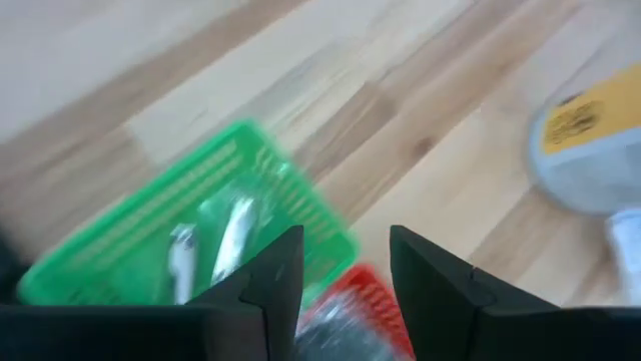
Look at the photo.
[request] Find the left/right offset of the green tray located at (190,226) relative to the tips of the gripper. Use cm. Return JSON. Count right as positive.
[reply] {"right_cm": -10.4}
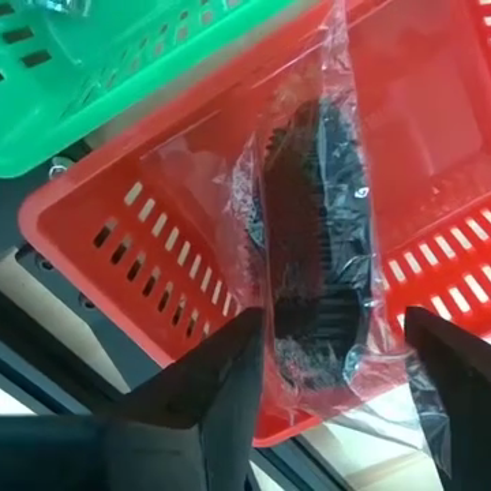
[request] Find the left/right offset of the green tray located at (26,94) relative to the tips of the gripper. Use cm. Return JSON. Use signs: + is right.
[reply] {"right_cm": -8.4}
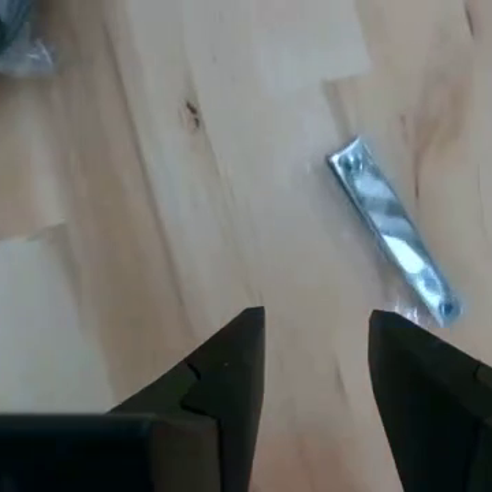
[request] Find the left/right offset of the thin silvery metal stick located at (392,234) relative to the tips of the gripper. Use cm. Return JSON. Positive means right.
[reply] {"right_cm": 3.5}
